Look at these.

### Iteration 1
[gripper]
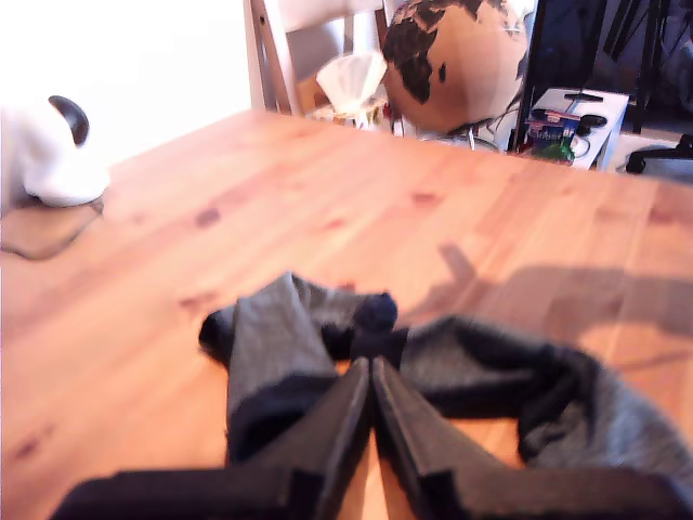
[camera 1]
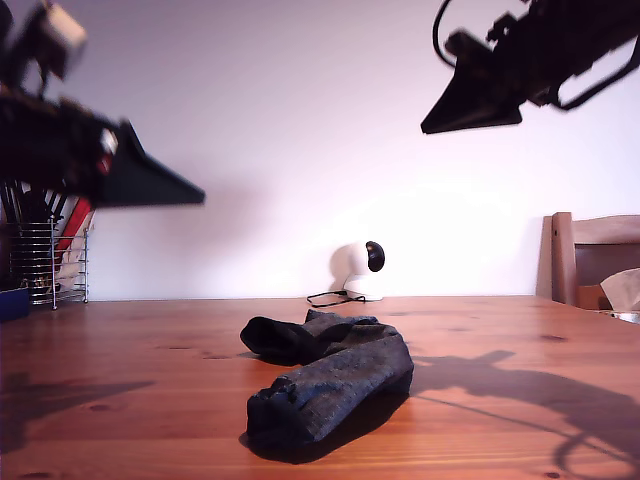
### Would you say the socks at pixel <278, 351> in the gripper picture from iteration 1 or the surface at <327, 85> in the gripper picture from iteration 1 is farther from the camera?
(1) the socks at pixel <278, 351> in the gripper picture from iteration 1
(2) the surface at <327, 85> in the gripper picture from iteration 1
(2)

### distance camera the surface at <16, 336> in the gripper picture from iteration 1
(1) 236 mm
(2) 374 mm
(2)


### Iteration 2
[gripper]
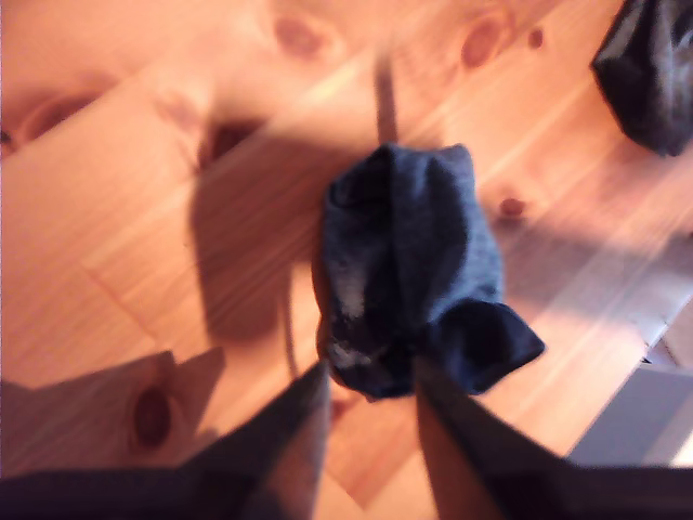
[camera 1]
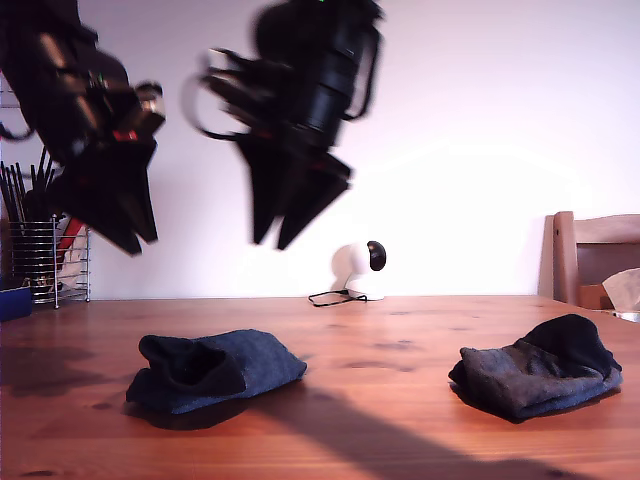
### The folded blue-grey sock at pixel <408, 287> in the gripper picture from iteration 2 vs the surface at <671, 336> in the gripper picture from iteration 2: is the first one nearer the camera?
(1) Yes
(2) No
(1)

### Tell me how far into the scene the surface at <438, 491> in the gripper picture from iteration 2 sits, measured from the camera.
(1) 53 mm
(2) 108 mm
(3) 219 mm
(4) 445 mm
(2)

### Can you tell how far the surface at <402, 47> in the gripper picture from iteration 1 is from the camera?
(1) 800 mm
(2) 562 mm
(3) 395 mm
(1)

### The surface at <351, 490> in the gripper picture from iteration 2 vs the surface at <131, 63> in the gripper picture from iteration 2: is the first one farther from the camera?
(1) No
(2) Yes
(2)

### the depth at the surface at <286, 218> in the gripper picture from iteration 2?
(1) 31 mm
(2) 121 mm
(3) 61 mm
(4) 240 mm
(4)

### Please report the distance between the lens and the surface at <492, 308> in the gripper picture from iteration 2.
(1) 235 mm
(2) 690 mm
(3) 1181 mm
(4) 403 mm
(1)

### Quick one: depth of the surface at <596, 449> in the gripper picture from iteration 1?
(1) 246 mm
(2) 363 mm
(1)

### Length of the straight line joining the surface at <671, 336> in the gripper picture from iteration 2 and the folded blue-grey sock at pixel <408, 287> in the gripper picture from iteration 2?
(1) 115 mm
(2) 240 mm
(2)

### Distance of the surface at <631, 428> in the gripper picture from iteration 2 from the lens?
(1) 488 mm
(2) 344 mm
(2)

